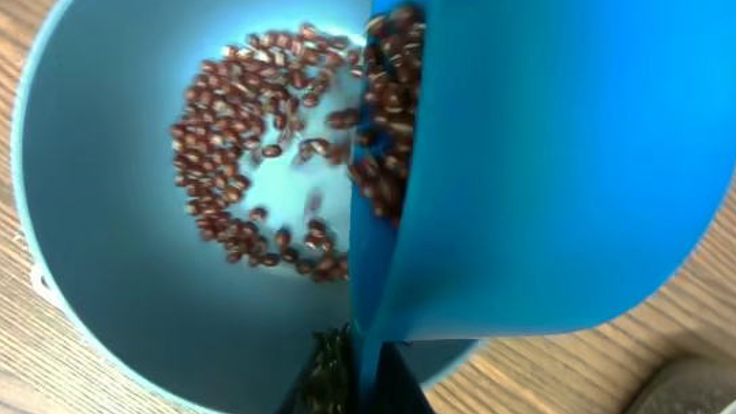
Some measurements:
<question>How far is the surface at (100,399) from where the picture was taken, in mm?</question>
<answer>252 millimetres.</answer>
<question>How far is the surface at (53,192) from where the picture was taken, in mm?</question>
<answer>140 millimetres.</answer>
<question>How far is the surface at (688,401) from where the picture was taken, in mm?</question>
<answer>228 millimetres.</answer>
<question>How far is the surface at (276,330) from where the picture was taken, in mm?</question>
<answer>183 millimetres.</answer>
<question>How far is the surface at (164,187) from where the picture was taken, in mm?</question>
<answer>186 millimetres.</answer>
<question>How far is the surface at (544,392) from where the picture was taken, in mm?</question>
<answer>263 millimetres.</answer>
